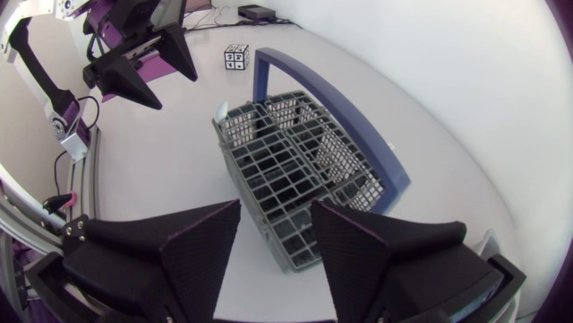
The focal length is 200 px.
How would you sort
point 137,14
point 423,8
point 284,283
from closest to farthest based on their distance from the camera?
point 137,14 → point 284,283 → point 423,8

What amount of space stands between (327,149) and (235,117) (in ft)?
0.416

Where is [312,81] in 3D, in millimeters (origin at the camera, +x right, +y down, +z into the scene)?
(27, -57, 157)

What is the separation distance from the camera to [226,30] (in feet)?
2.667

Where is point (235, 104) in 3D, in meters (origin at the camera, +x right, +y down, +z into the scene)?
(-0.101, -0.111, 0.468)

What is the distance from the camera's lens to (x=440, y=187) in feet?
1.132

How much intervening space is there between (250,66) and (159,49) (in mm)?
377

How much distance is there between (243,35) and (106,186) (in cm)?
76.1

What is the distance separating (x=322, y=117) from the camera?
0.902 ft

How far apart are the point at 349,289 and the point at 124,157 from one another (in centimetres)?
47.3

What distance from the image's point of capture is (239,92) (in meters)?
0.497

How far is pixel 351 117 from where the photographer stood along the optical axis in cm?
13.6

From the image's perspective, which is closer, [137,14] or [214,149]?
[137,14]

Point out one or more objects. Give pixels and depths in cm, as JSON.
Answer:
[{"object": "small black-and-white squared tag", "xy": [235, 58], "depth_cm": 54.1}, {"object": "basket", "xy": [295, 242], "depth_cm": 17.3}]

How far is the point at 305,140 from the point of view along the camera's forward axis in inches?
9.92

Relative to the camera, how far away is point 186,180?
0.337 meters

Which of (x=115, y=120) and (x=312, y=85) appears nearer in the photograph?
(x=312, y=85)

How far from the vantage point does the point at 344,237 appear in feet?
0.261
